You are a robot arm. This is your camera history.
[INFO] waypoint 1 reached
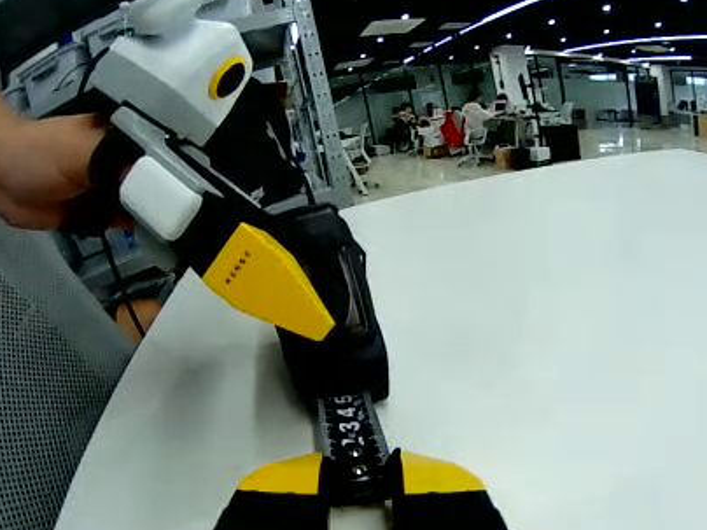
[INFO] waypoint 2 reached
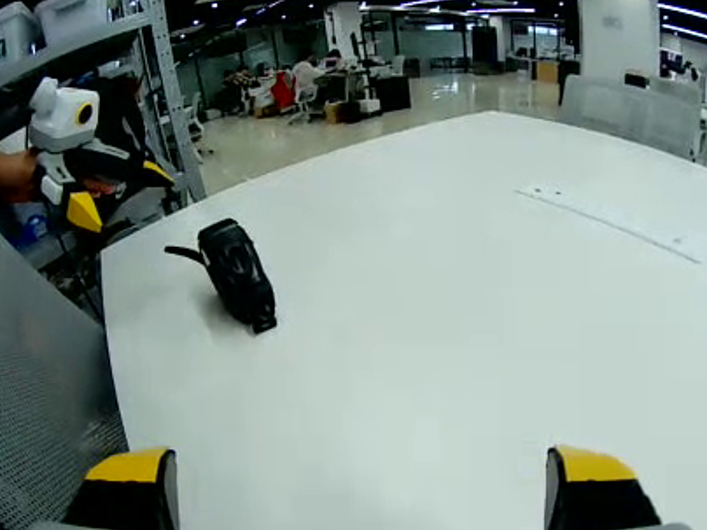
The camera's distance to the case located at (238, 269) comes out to 322 millimetres.
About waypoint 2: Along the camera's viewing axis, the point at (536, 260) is 363 millimetres out.
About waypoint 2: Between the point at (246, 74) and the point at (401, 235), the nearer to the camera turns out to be the point at (401, 235).
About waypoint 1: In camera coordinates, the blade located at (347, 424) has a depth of 137 millimetres.
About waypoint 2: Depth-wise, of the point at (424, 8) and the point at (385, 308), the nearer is the point at (385, 308).
